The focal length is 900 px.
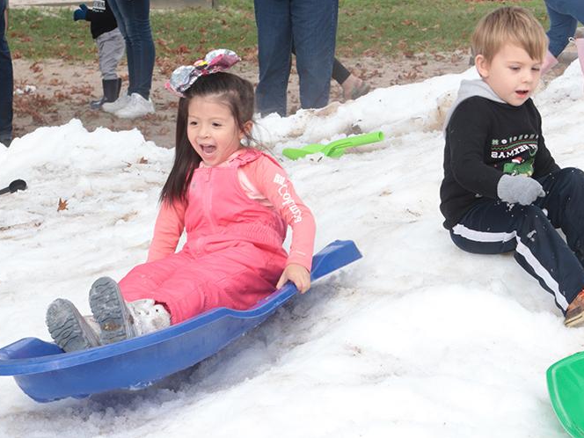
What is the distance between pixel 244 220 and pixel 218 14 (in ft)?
40.7

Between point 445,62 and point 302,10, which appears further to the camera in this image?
point 445,62

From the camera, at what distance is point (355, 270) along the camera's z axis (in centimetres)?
325

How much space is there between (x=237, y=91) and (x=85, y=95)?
6.17 meters

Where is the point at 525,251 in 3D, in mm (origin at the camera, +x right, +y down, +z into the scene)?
(743, 105, 2884)

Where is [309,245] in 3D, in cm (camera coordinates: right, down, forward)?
(6, 9, 293)

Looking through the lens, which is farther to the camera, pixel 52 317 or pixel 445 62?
pixel 445 62

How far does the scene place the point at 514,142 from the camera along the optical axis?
9.90ft

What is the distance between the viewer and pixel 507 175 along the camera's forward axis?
2.82 metres

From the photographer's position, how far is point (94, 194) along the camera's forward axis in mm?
5183

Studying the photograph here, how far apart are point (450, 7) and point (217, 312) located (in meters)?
14.9

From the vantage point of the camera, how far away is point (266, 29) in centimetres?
578

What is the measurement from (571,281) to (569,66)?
4.43 meters

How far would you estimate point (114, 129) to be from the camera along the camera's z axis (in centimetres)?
739

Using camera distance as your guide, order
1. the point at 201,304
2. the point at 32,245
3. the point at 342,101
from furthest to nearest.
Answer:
the point at 342,101
the point at 32,245
the point at 201,304

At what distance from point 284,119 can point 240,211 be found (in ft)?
10.5

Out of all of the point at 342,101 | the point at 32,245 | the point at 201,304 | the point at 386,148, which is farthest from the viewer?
the point at 342,101

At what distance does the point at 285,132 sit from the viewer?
6.15 metres

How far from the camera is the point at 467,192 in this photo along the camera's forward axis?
3.08 m

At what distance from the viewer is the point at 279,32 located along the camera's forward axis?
19.0 ft

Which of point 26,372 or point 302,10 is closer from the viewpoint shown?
point 26,372

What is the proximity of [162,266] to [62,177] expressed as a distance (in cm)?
275

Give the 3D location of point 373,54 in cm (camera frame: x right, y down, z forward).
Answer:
(103, -210, 1145)
